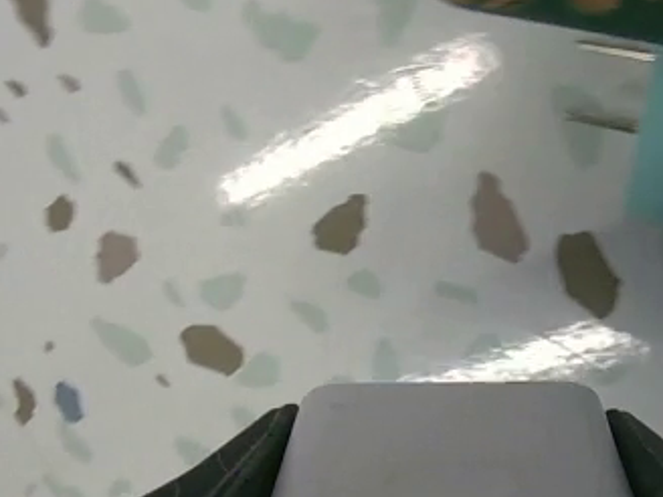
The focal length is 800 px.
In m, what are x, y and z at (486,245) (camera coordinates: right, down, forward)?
(0.035, -0.001, 0.178)

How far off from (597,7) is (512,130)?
0.06 m

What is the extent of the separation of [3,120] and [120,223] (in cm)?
4.4

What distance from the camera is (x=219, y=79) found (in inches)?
7.87

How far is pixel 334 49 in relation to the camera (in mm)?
181

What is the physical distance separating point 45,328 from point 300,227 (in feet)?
0.36

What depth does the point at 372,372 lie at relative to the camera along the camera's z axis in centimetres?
20.6

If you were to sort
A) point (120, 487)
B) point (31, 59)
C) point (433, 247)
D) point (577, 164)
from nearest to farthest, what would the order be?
point (577, 164) → point (433, 247) → point (31, 59) → point (120, 487)

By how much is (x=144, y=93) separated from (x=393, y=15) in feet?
0.24

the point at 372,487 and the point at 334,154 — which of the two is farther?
the point at 334,154

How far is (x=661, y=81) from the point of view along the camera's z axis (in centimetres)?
12.3

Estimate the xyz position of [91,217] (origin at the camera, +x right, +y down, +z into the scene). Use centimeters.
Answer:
(-6.6, -0.8, 23.8)

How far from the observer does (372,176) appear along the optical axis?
187 millimetres

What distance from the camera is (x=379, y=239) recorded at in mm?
192

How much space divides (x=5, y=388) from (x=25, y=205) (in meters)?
0.08

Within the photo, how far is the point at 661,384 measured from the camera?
6.54 inches

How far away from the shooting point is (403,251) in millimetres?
189

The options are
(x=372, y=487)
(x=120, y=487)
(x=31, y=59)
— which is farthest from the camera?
(x=120, y=487)

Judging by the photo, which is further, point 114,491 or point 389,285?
point 114,491

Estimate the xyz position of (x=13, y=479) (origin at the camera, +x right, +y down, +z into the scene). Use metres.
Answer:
(-0.117, 0.087, 0.308)

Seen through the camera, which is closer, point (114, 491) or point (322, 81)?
point (322, 81)

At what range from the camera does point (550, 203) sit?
166 mm
